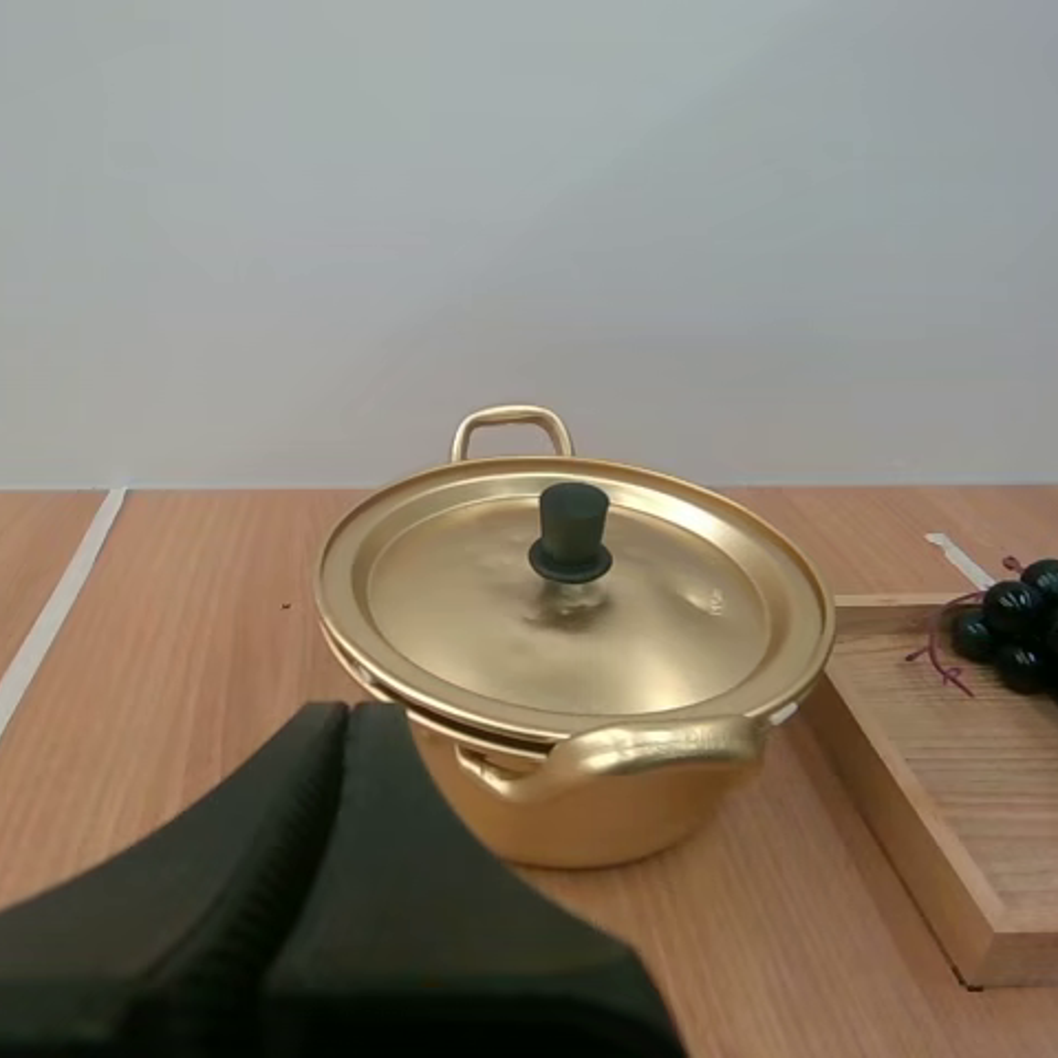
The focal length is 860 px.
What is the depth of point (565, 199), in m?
0.419
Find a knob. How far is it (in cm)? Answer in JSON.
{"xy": [569, 534], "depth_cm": 27.1}
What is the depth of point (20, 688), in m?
0.341
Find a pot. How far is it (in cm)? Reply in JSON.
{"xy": [607, 821], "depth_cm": 24.5}
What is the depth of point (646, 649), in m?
0.253
